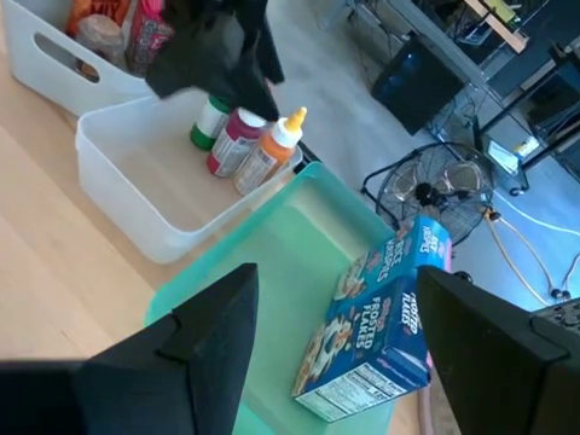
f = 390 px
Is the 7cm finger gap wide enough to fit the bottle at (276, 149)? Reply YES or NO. YES.
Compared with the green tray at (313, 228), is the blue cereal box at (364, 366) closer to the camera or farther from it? Closer.
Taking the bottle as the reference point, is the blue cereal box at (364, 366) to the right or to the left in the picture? Right.
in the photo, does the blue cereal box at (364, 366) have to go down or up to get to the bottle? Up.
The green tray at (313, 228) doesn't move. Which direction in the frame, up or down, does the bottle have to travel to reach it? Down.
